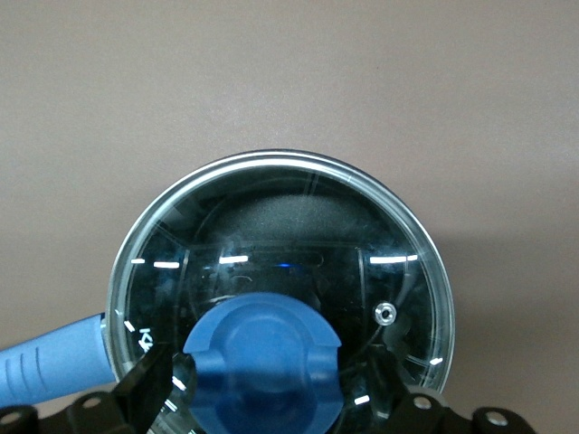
(1) How far is the spot at [30, 388] from where the picture was taken in centimetres? A rough figure will do. Digits only.
Solution: 18
(2) Guess how far the blue knob at [262, 353] is from the lens. Report lengths in centimetres. A rough figure will do. Digits only.
Solution: 13
(3) please estimate depth for the spot at [357, 411]
Report lengths in centimetres. A rough figure will do. Digits only.
Solution: 16
(4) Estimate the true distance between the blue knob at [262, 353] and the spot at [357, 411]. Report lengths in centimetres. A rough figure will do. Digits only.
Solution: 7
(5) Estimate depth: the spot at [36, 123]. Report lengths in centimetres. A rough figure will do. Digits only.
Solution: 26
(6) What distance is the spot at [165, 386] from the camera at in centimetres? A rough figure will do. Digits only.
Solution: 14
